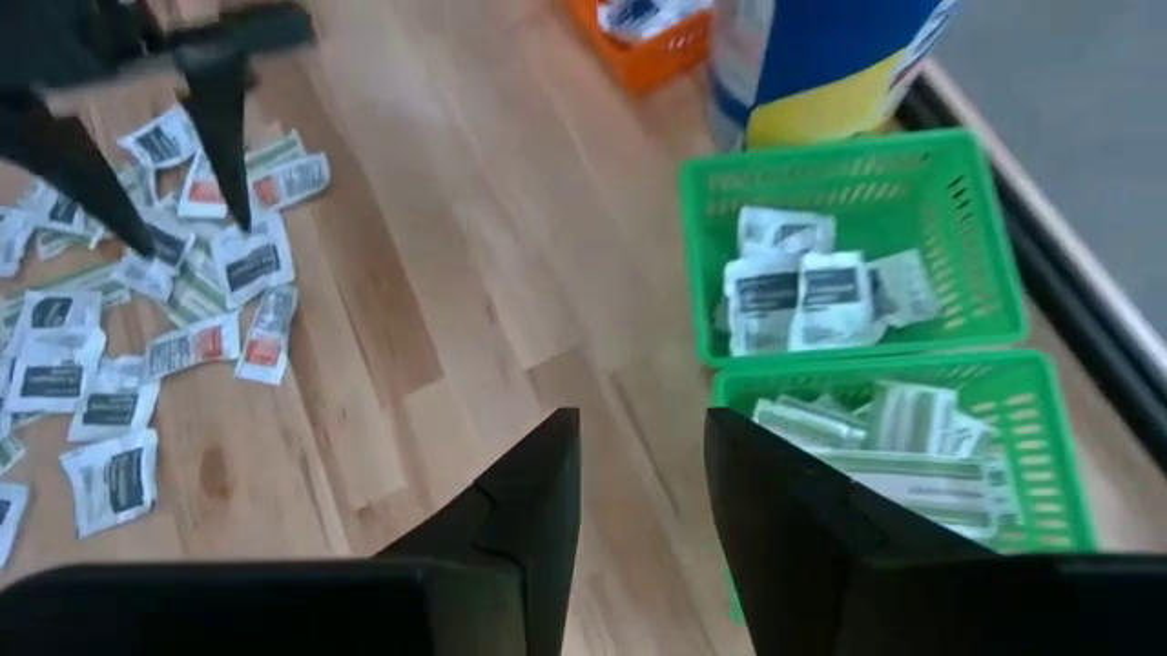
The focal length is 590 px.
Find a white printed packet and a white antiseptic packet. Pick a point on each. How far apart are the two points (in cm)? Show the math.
White printed packet: pixel (112, 467), depth ≈ 35.5 cm
White antiseptic packet: pixel (252, 256), depth ≈ 38.6 cm
Gap in the image plane ≈ 14.9 cm
Depth gap = 38.6 - 35.5 = 3.1 cm
Straight-line distance = √(gap in the image plane² + depth gap²) = √(14.9² + 3.1²) = 15.2 cm
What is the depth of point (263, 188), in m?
0.401
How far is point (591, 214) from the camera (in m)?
0.372
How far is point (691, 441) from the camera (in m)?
0.328
